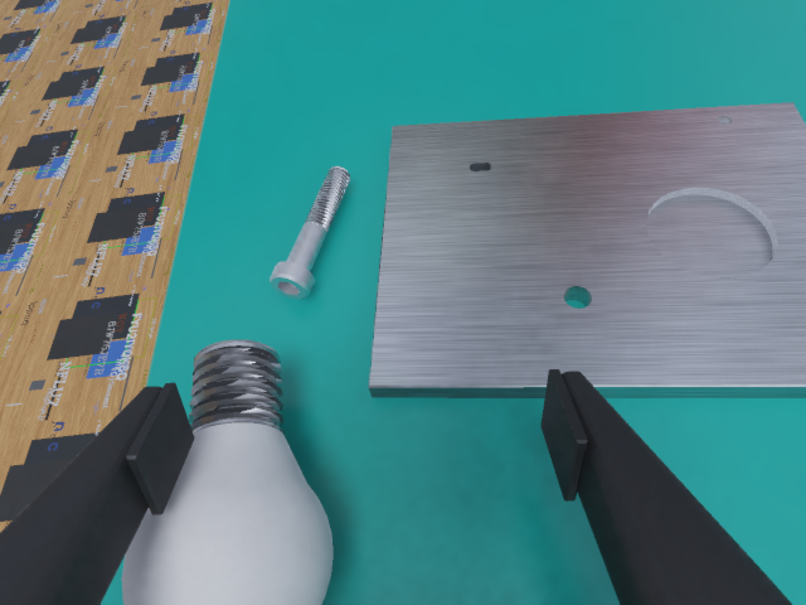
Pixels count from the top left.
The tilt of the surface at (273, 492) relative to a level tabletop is 48 degrees.
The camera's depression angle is 56 degrees.
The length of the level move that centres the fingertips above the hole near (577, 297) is 82mm.
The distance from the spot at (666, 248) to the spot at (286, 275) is 136mm.
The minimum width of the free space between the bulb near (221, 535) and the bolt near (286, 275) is 35mm.
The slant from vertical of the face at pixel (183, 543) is 85 degrees.
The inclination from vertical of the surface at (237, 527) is 66 degrees.
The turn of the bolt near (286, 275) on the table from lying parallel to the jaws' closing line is 74 degrees.
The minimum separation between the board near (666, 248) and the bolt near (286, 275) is 16mm.
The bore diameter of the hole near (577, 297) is 9mm.
